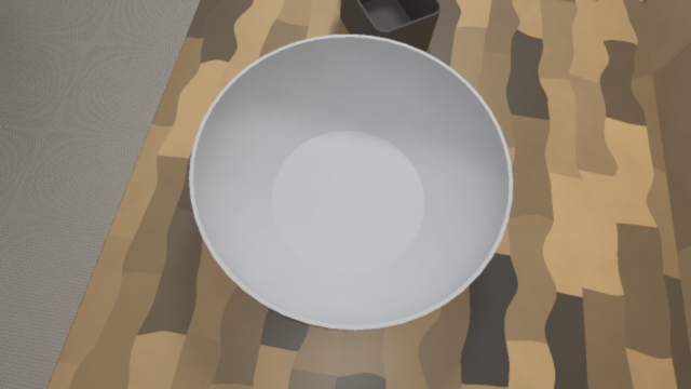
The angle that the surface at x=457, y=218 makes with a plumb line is 41°.
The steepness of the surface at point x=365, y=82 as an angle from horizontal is 57°.
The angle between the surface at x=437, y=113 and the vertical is 31°.
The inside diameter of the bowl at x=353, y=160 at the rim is 9.7 inches.
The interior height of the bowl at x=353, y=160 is 3.2 inches.
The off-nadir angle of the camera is 21°.
